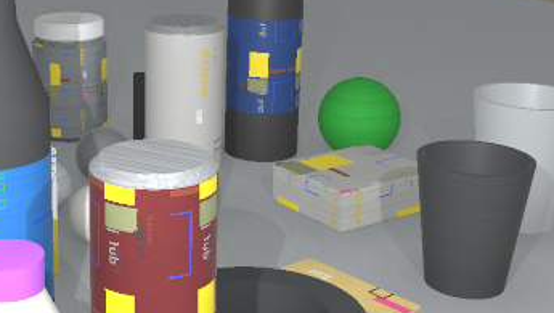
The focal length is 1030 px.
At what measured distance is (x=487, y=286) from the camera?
61.2 centimetres

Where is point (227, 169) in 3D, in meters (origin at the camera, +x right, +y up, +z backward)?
(-0.039, -0.010, -0.810)

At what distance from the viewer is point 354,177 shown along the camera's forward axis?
719 millimetres

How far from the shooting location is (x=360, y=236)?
69.4 cm

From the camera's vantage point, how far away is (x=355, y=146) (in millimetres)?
785

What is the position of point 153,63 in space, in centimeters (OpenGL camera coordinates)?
(-8.2, 6.2, -67.9)

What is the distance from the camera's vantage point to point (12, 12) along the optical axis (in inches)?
17.62

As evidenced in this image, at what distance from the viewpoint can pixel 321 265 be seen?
645 mm

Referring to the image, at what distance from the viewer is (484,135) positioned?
0.70m

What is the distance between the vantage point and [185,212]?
400 mm

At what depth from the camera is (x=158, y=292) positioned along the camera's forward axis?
40.7 cm

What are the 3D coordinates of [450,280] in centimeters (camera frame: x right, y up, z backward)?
(9.8, -7.1, -61.2)
